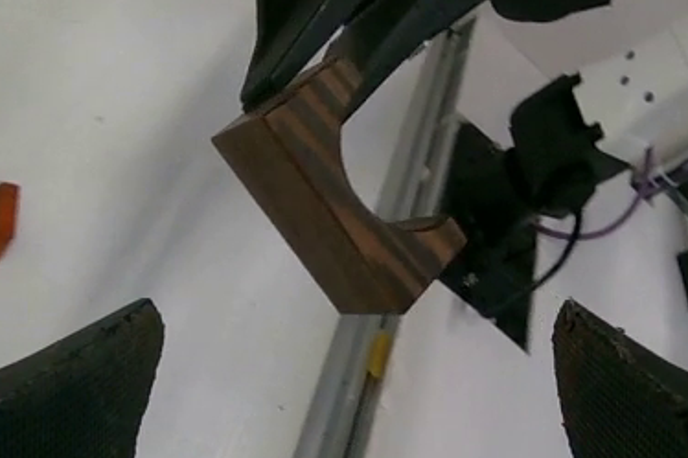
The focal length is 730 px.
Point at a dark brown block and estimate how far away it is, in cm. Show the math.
Position in the image: (374, 265)
Edge pixels: (278, 98), (416, 297)
Size in the image = sqrt((416 - 278)^2 + (297 - 98)^2) = 242 px
Real size ≈ 6.0 cm
Depth = focal length * real size / size in the image = 730 * 6.0 / 242 = 18.1 cm
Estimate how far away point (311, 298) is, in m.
0.479
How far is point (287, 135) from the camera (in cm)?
16.5
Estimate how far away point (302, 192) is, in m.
0.170
